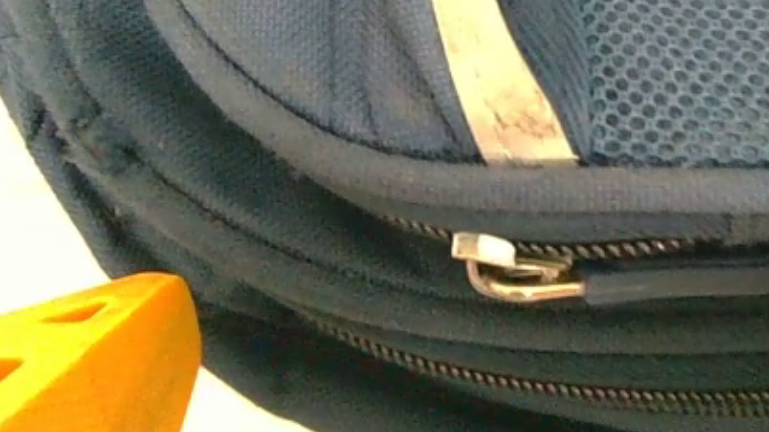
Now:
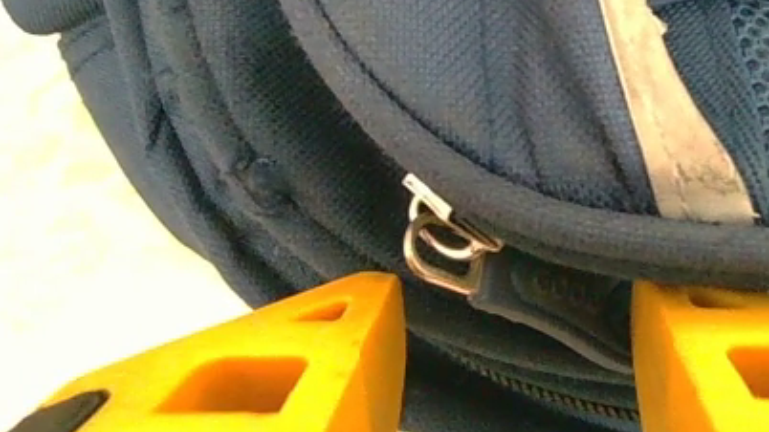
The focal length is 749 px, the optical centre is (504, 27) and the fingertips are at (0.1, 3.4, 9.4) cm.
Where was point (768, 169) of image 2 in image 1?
[589, 113]
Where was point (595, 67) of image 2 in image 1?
[417, 26]
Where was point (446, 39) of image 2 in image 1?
[291, 11]
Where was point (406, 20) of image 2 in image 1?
out of view
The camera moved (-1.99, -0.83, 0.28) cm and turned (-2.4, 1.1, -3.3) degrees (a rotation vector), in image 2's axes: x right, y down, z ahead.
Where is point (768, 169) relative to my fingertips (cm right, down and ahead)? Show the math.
In image 1: (589, 113)
Lens distortion: small
Without the rotation = (589, 113) rotated by (2.4, -1.1, 3.3) degrees = (570, 86)
Disparity in x = 570 - 768 = -198 px
Pixels from centre = 570 - 504 = 66 px
Depth = (focal length * move right - pixels from centre * move ahead) / disparity = (749 * (-1.99) - 66 * 0.28) / (-198) = (-1490.51 - 18.48) / (-198) = -1508.99 / (-198) = 7.6 cm
Right of the camera = (x - centre x) * depth / focal length = (768 - 504) * 7.6 / 749 = 2.7 cm
Down from the camera = (y - centre y) * depth / focal length = (169 - 27) * 7.6 / 749 = 1.4 cm
From the fingertips = (right, down, depth) - fingertips = (2.7, 1.4, 7.6) - (0.1, 3.4, 9.4) = (2.6, -2.0, -1.8) cm
Between the fingers? no
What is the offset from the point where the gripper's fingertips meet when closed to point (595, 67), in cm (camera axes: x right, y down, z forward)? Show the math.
In image 1: (417, 26)
Lens distortion: small
Without the rotation = (417, 26) rotated by (2.4, -1.1, 3.3) degrees = (403, -11)
Disparity in x = 403 - 595 = -192 px
Pixels from centre = 403 - 504 = -101 px
Depth = (focal length * move right - pixels from centre * move ahead) / disparity = (749 * (-1.99) - (-101) * 0.28) / (-192) = (-1490.51 - (-28.28)) / (-192) = -1462.23 / (-192) = 7.6 cm
Right of the camera = (x - centre x) * depth / focal length = (595 - 504) * 7.6 / 749 = 0.9 cm
Down from the camera = (y - centre y) * depth / focal length = (67 - 27) * 7.6 / 749 = 0.4 cm
From the fingertips = (right, down, depth) - fingertips = (0.9, 0.4, 7.6) - (0.1, 3.4, 9.4) = (0.8, -3.0, -1.8) cm
Between the fingers? no
